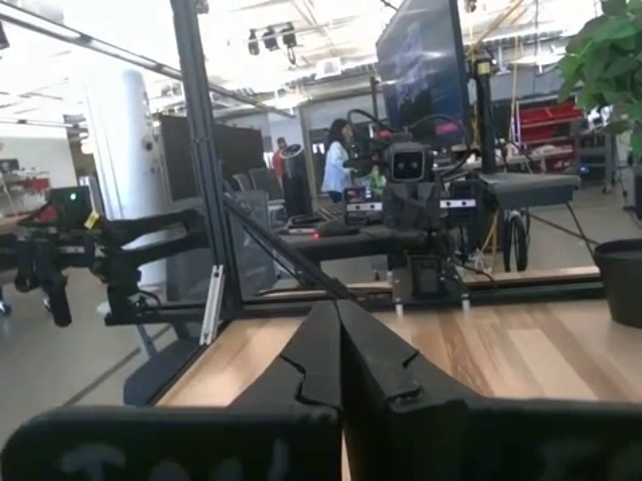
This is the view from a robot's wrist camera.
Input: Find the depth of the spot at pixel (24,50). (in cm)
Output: 393.5 cm.
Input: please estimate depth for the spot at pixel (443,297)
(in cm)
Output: 74.8 cm.
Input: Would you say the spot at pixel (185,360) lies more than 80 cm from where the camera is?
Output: Nope.
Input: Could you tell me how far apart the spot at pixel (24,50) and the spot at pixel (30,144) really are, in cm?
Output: 89.4 cm.
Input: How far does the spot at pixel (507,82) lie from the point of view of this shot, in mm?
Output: 4546 mm.
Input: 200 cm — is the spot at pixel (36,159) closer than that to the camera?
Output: Nope.
